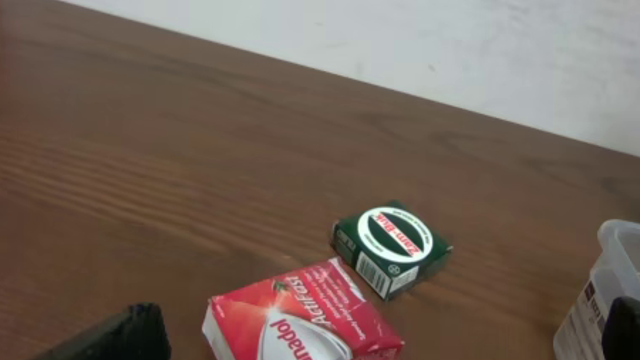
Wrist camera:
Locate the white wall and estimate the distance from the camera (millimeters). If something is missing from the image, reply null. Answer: (487, 2), 502mm
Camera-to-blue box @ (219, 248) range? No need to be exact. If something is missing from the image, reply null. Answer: null
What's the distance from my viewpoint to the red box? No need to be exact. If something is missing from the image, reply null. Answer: 234mm.
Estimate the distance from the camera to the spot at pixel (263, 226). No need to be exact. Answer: 355mm.
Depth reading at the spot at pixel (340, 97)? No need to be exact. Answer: 558mm.
